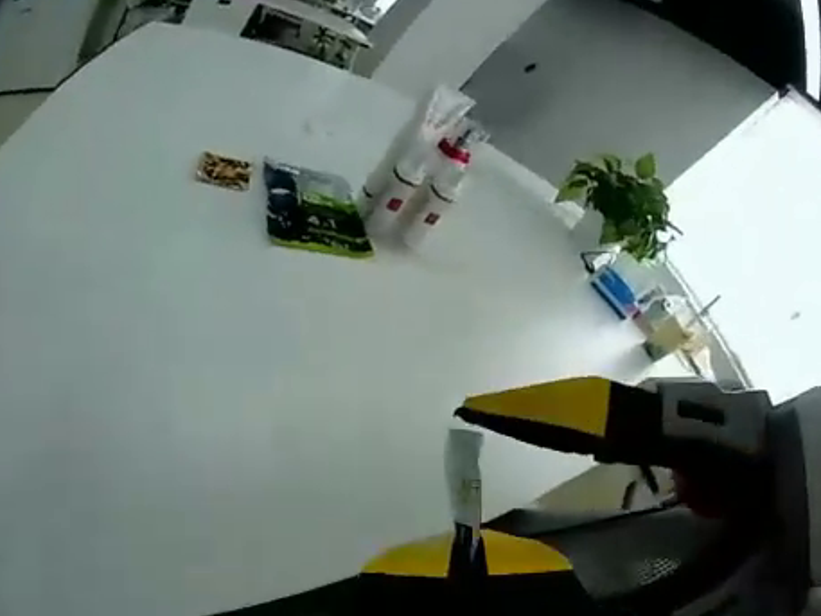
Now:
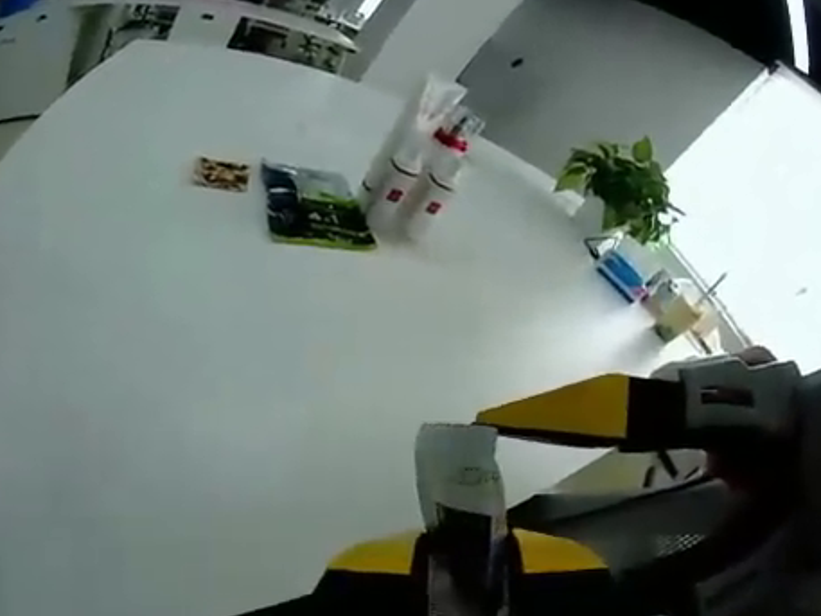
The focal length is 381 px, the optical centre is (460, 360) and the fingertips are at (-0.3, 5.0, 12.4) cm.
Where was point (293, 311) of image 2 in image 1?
[288, 316]
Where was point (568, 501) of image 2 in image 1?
[547, 518]
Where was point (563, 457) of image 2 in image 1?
[545, 465]
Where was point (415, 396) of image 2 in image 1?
[407, 401]
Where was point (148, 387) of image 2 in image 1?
[144, 384]
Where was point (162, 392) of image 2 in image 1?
[158, 390]
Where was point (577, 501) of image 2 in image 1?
[556, 518]
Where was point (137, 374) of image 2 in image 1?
[134, 371]
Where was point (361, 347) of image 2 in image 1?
[353, 354]
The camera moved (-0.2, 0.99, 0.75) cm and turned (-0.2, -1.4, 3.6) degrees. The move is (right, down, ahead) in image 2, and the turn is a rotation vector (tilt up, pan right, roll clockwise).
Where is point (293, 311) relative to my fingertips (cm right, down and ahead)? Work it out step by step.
In image 1: (288, 316)
Lens distortion: small
Without the rotation = (288, 316) rotated by (0.2, 1.4, -3.6) degrees = (297, 326)
Parallax in y = 326 - 311 = 15 px
Pixels from centre = 326 - 360 = -34 px
Depth = (focal length * move down - pixels from centre * move ahead) / parallax = (381 * 0.99 - (-34) * 0.75) / 15 = (377.19 - (-25.5)) / 15 = 402.69 / 15 = 26.8 cm
Right of the camera ≈ -12.7 cm
Down from the camera ≈ -3.7 cm
From the fingertips = (right, down, depth) - fingertips = (-12.7, -3.7, 26.8) - (-0.3, 5.0, 12.4) = (-12.4, -8.7, 14.4) cm
Would the fingertips close on that exact spot? no
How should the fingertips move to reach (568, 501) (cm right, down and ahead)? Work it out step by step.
In image 1: (547, 518)
Lens distortion: small
Without the rotation = (547, 518) rotated by (0.2, 1.4, -3.6) degrees = (566, 511)
Parallax in y = 511 - 501 = 10 px
Pixels from centre = 511 - 360 = 151 px
Depth = (focal length * move down - pixels from centre * move ahead) / parallax = (381 * 0.99 - 151 * 0.75) / 10 = (377.19 - 113.25) / 10 = 263.94 / 10 = 26.4 cm
Right of the camera ≈ 8.1 cm
Down from the camera ≈ 10.6 cm
From the fingertips = (right, down, depth) - fingertips = (8.1, 10.6, 26.4) - (-0.3, 5.0, 12.4) = (8.4, 5.6, 14.0) cm
Would the fingertips close on that exact spot? no
